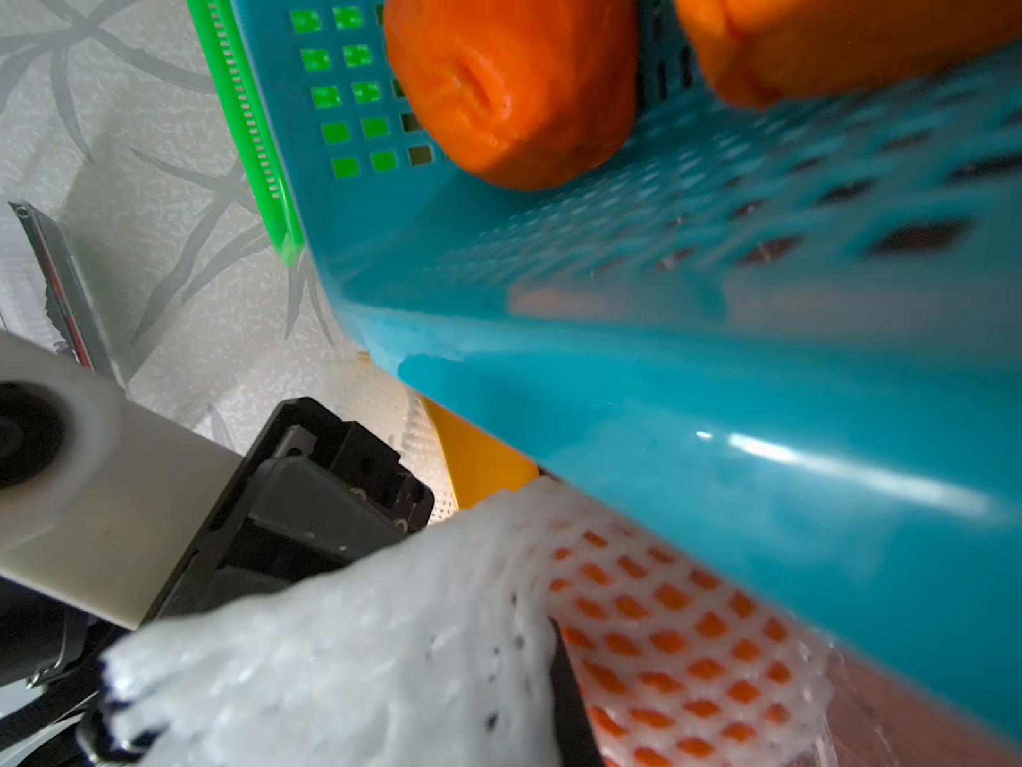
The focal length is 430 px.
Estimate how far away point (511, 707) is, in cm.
6.3
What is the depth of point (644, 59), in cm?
13.6
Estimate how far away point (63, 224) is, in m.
0.578
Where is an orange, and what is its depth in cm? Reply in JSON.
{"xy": [514, 73], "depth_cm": 10.5}
